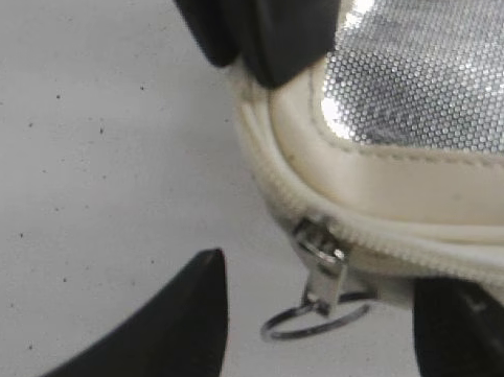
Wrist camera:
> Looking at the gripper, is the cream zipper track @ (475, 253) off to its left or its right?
right
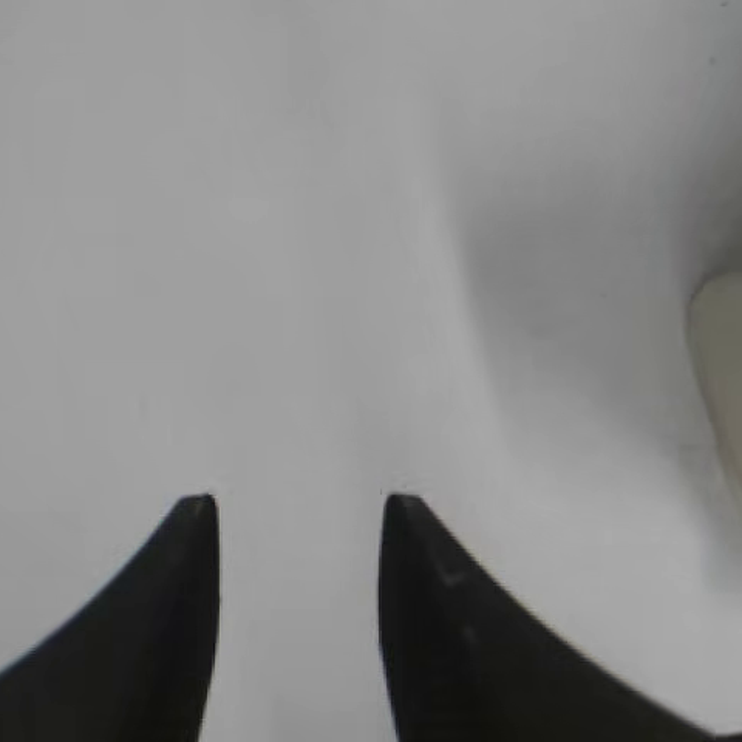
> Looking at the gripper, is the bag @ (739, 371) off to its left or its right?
right
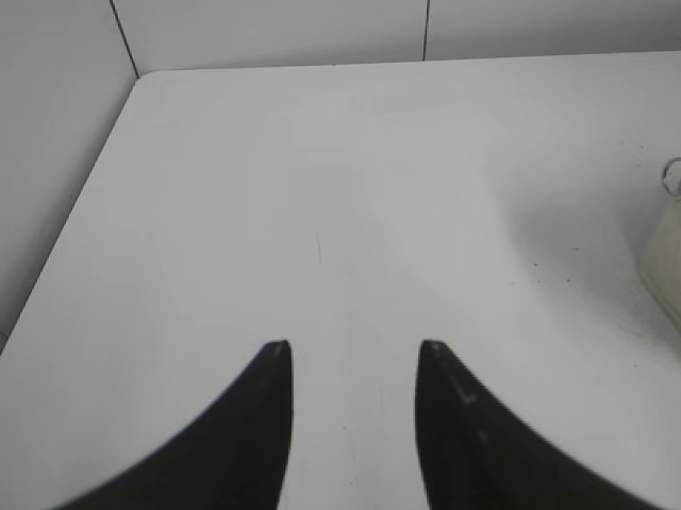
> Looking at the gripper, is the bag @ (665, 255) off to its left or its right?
right
